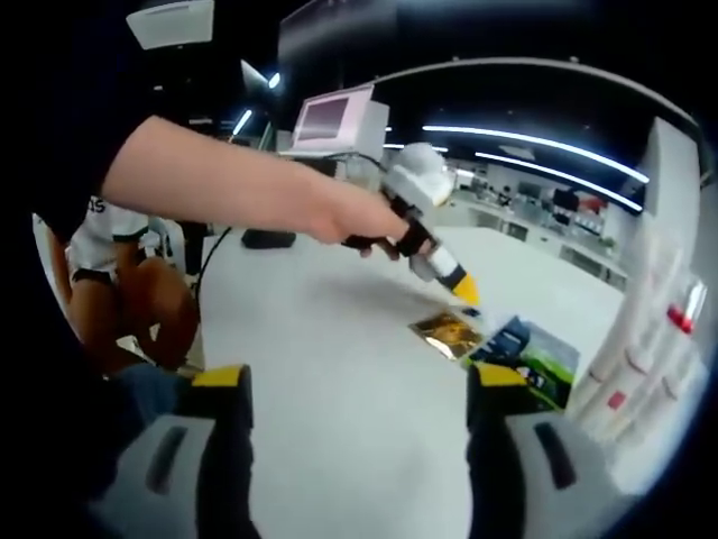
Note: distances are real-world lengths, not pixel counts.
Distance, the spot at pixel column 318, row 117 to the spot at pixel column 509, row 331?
about 82.0 centimeters
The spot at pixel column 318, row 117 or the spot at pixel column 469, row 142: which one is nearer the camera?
the spot at pixel column 318, row 117
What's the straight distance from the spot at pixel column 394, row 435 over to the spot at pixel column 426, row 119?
about 529.1 centimeters
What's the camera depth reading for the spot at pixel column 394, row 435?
about 12.4 centimeters
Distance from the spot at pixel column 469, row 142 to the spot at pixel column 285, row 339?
about 541.2 centimeters
